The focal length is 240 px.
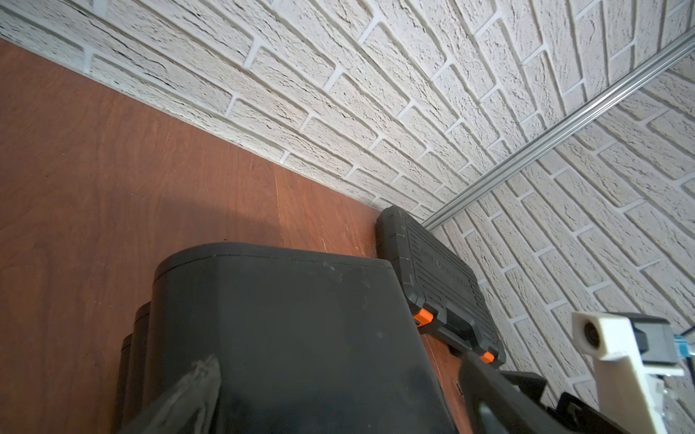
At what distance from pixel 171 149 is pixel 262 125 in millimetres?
172

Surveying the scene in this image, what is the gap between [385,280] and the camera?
0.664 ft

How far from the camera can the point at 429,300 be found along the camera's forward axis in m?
0.466

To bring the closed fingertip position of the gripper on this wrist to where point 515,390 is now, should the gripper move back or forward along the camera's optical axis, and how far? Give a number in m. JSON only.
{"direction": "back", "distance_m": 0.023}

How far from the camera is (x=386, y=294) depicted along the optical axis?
7.57 inches

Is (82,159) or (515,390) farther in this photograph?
(82,159)

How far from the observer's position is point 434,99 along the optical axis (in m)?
0.526

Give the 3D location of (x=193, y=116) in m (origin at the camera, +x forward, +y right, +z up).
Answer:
(0.434, -0.265, 0.179)

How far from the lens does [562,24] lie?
459 millimetres

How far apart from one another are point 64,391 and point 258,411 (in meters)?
0.198

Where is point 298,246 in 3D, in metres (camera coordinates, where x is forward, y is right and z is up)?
(0.425, -0.076, -0.038)

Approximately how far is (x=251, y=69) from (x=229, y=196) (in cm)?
20.5

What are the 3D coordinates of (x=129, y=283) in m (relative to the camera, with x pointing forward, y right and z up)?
(0.242, -0.211, -0.055)

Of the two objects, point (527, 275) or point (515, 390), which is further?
point (527, 275)

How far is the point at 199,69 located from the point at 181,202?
216 millimetres

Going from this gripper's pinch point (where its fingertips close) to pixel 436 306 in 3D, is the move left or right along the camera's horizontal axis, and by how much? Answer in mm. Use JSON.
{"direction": "right", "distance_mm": 183}

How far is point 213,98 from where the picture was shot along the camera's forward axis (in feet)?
1.393

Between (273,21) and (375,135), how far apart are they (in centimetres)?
28.2

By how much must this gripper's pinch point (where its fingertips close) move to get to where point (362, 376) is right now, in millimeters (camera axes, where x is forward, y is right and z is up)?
(41, 11, -29)

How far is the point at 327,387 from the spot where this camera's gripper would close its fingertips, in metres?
0.037

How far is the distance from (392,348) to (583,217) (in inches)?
28.29

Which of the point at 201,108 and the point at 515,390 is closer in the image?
the point at 515,390

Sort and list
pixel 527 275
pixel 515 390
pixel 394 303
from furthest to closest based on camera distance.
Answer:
pixel 527 275, pixel 394 303, pixel 515 390

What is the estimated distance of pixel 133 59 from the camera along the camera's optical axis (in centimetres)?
36.0

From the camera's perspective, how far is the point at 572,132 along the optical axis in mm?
648

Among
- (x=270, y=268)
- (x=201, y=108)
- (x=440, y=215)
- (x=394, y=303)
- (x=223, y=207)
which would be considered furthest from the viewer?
(x=440, y=215)

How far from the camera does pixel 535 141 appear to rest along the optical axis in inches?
26.97
